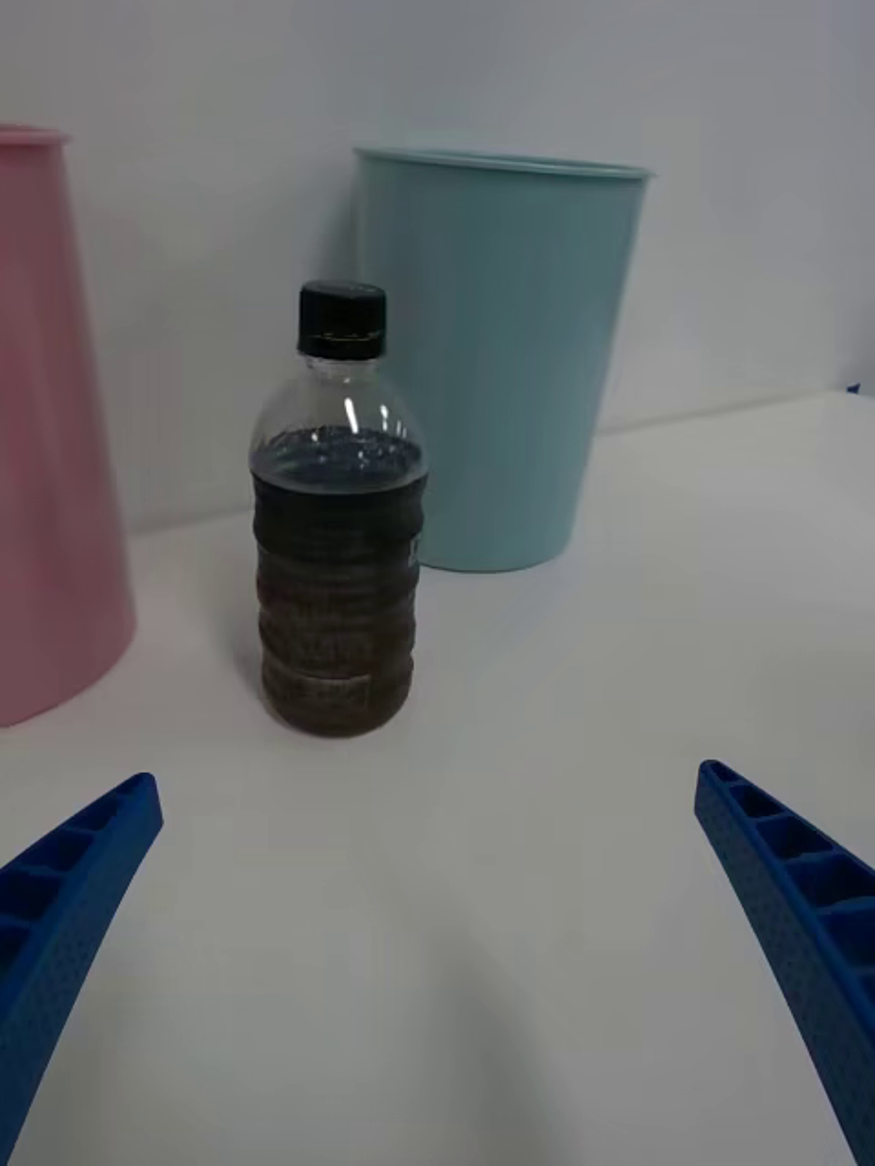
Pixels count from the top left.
Let me know the length of the bottle seen at [341, 514].
18.4 cm.
How wide should I open the fingers to get around the bottle seen at [341, 514]?
6.4 cm.
Which is nearer in depth, the light blue bin seen at [493, 345] or the pink bin seen at [46, 419]?
The pink bin.
